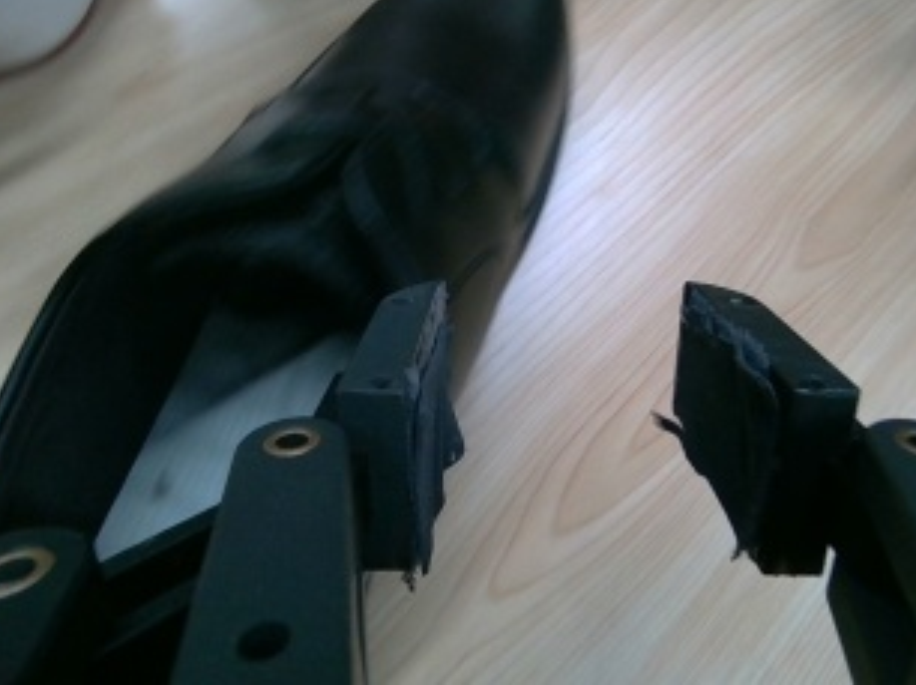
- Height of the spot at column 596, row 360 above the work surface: 0.0 cm
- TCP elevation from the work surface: 11.4 cm
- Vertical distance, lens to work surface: 21.6 cm
